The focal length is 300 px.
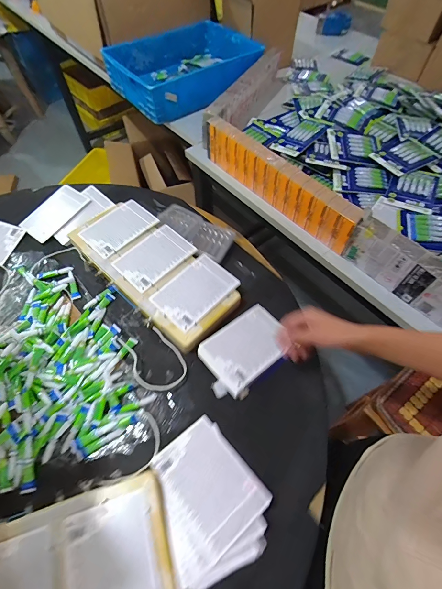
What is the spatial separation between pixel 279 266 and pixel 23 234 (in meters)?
1.205

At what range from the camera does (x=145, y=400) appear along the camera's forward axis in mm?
554

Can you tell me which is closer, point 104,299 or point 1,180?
point 104,299

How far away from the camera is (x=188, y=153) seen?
3.185 feet

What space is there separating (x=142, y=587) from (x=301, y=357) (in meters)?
0.391

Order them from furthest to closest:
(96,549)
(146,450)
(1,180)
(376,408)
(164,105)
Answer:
1. (1,180)
2. (164,105)
3. (376,408)
4. (146,450)
5. (96,549)

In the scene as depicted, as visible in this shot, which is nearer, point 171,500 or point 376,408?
point 171,500

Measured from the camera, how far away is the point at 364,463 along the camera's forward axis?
442 millimetres

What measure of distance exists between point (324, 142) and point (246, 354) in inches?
27.40

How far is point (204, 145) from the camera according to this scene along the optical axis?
961 millimetres

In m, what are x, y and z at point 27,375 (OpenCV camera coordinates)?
(-0.359, 0.150, 0.555)

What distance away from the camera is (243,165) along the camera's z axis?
0.823 m

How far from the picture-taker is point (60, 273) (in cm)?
70.8

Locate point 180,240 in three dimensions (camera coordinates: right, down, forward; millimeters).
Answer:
(-97, -130, 719)

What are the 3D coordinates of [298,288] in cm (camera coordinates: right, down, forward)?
(41.1, -3.2, 158.7)

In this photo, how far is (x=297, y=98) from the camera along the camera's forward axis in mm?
1068

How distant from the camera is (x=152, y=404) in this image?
560mm

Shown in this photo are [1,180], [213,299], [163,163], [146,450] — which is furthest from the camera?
[1,180]

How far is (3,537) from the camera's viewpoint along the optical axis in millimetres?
422

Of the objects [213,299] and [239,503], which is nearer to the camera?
[239,503]

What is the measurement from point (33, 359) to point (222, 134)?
71.9 cm

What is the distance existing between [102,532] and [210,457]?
0.597 feet

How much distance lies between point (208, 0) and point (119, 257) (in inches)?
50.10
